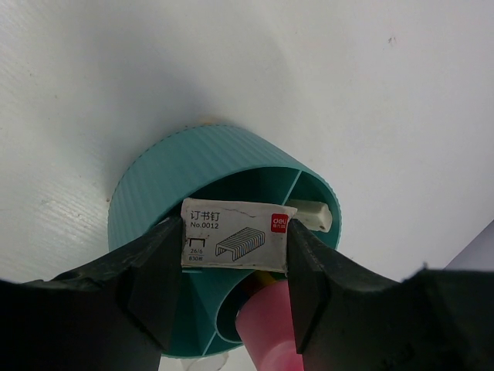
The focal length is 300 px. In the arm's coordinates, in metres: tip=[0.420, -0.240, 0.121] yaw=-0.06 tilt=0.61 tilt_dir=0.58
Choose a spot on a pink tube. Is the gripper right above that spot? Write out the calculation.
Pink tube: at (265, 328)
Going straight down, the gripper lands at: (234, 222)
Gap right in the picture ≈ -0.004 m
Gap up in the picture ≈ -0.035 m
Picture right, in the arm's axes = (cos(yaw), sin(yaw)) = (cos(-0.06), sin(-0.06)) = (0.998, -0.060)
Picture up, in the arm's axes = (-sin(yaw), cos(yaw)) = (0.060, 0.998)
Move = gap right × picture right + gap up × picture up = -0.004 × (0.998, -0.060) + (-0.035) × (0.060, 0.998) = (-0.006, -0.035) m
Target = tip + move = (0.420, -0.240) + (-0.006, -0.035) = (0.414, -0.275) m
Length of the move = √((-0.006)² + (-0.035)²) = 0.036 m
Lined up (within 0.02 m)? 0.036 ≥ 0.02, so no
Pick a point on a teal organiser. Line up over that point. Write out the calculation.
Teal organiser: at (210, 161)
Going straight down, the gripper lands at: (234, 222)
Gap right in the picture ≈ 0.001 m
Gap up in the picture ≈ 0.020 m
Picture right, in the arm's axes = (cos(yaw), sin(yaw)) = (cos(-0.06), sin(-0.06)) = (0.998, -0.060)
Picture up, in the arm's axes = (-sin(yaw), cos(yaw)) = (0.060, 0.998)
Move = gap right × picture right + gap up × picture up = 0.001 × (0.998, -0.060) + 0.020 × (0.060, 0.998) = (0.002, 0.020) m
Target = tip + move = (0.420, -0.240) + (0.002, 0.020) = (0.422, -0.220) m
Length of the move = √(0.002² + 0.020²) = 0.02010 m
Lined up to begin with (within 0.02 m)? 0.02010 ≥ 0.02, so no
